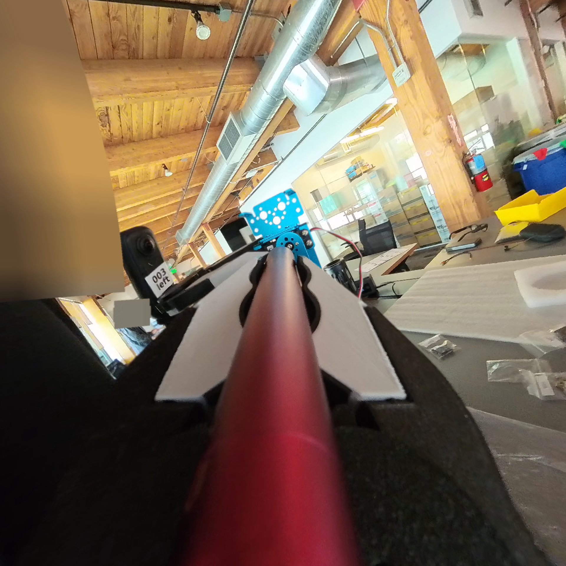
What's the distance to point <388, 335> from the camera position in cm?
8
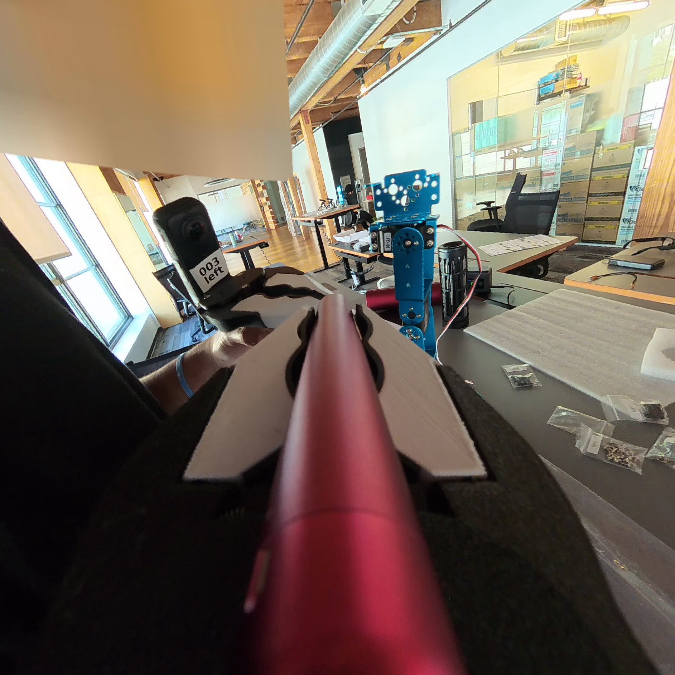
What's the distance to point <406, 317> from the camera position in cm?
28
